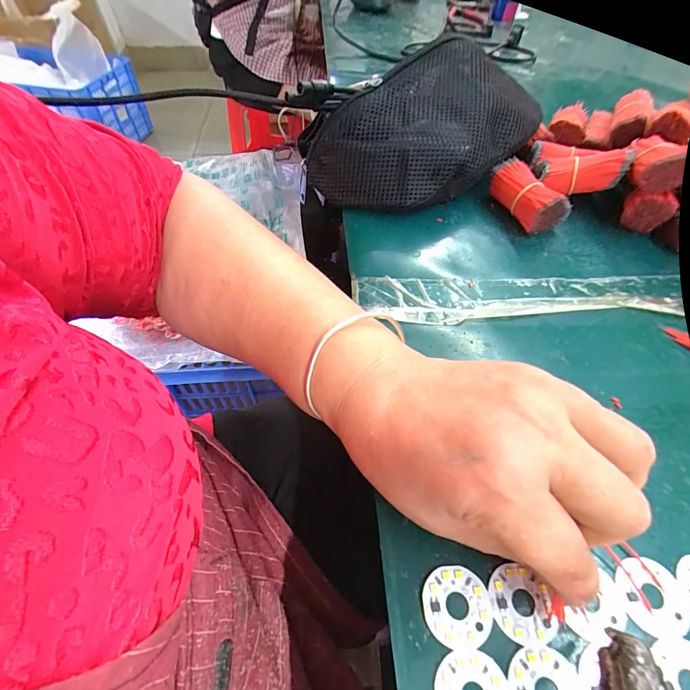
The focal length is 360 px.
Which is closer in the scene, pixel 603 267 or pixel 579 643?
pixel 579 643

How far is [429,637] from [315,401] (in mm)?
117

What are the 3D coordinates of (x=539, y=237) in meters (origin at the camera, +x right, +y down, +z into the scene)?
(0.173, -0.096, 0.323)

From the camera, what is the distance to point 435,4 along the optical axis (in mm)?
908

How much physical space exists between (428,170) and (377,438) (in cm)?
25.2

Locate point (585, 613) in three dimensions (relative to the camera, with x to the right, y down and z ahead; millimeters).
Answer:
(109, 121, 164)

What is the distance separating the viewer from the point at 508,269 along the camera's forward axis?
30.0 centimetres

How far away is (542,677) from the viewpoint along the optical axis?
0.499 ft

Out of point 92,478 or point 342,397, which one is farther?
point 342,397

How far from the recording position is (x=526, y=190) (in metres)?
0.32

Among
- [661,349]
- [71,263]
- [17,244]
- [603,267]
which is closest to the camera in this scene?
[17,244]

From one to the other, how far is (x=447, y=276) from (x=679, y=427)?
0.18 metres

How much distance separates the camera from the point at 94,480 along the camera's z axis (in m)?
0.13

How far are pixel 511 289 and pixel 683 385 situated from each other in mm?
125

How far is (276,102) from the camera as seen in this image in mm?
1029

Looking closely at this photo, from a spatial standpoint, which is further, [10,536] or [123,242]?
[123,242]

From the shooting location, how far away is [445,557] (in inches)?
6.99

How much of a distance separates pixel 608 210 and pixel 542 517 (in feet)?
1.13

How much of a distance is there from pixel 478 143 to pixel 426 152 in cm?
5.0

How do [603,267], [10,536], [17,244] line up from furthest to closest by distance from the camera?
[603,267]
[17,244]
[10,536]

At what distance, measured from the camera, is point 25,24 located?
179.8 cm

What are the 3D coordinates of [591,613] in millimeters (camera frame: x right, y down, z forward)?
(112, 121, 165)

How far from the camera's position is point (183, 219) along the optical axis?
0.753 ft
